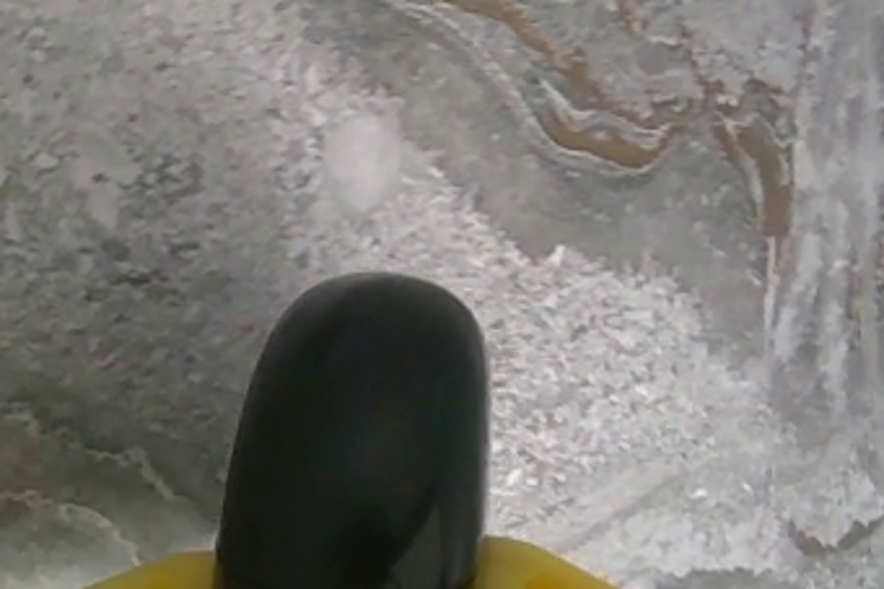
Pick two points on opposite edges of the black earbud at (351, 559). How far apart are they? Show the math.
Physical size ≈ 1.8 cm
Edge pixels: (218, 549), (474, 569)
Apparent size = √((474 − 218)² + (569 − 549)²) = 257 px
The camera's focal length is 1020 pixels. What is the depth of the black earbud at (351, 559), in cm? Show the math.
Depth = focal length × physical size ÷ apparent size = 1020 × 1.8 ÷ 257 = 7.1 cm
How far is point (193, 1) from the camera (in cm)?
11.5
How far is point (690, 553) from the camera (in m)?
0.179
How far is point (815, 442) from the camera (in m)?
0.202
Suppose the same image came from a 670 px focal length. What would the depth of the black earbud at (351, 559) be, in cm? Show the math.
Depth = focal length × physical size ÷ apparent size = 670 × 1.8 ÷ 257 = 4.7 cm
